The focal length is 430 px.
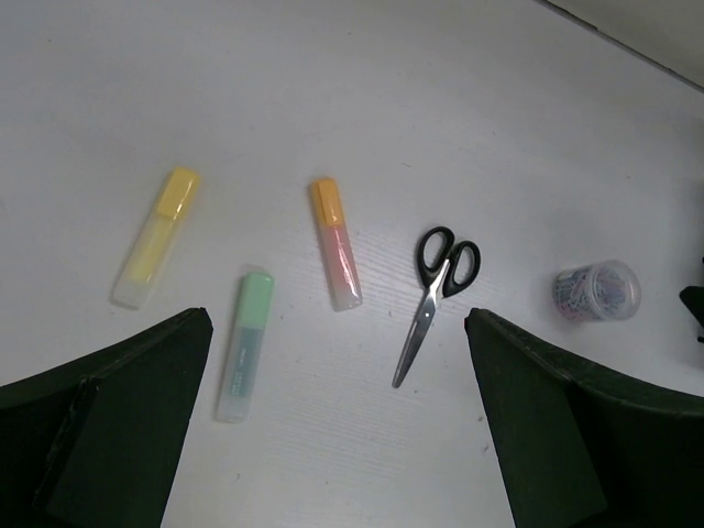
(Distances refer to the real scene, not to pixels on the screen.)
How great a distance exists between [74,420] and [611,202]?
1.810 ft

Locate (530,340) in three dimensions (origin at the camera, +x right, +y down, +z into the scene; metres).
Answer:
(0.045, 0.018, 0.109)

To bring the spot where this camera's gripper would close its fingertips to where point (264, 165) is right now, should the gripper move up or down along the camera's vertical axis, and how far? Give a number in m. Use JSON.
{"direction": "up", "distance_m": 0.109}

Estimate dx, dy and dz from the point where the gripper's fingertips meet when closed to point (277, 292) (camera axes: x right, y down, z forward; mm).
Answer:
(-60, 2, 216)

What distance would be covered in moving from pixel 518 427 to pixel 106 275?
32.4cm

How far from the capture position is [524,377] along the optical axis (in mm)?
103

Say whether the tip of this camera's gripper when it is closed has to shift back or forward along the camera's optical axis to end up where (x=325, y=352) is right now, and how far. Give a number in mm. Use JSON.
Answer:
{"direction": "forward", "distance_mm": 219}

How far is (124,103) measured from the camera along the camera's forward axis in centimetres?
35.6

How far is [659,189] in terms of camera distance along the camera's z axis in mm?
521

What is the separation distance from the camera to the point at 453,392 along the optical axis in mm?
396

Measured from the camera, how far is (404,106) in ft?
1.425

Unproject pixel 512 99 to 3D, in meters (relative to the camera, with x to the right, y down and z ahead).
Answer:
(0.175, -0.191, 0.477)

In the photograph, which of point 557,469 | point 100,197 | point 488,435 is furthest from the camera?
point 488,435

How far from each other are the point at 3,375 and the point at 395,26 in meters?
0.463

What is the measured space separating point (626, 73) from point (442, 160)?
30.9 centimetres

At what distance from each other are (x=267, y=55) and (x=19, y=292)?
28.6 centimetres

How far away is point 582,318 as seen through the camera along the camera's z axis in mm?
429

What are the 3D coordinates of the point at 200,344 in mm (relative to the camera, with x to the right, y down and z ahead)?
(-51, 25, 142)

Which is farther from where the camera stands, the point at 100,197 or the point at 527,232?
the point at 527,232

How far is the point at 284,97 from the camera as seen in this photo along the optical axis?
398mm

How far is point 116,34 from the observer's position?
14.31 inches

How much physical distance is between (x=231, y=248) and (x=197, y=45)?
0.188 metres

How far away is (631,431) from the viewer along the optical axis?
0.063 metres

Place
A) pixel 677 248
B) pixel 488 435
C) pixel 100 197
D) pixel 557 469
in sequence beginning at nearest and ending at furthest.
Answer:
pixel 557 469 < pixel 100 197 < pixel 488 435 < pixel 677 248

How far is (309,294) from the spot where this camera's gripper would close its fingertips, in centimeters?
22.6

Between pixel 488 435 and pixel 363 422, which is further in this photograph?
pixel 488 435

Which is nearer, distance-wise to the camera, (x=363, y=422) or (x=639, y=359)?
(x=363, y=422)
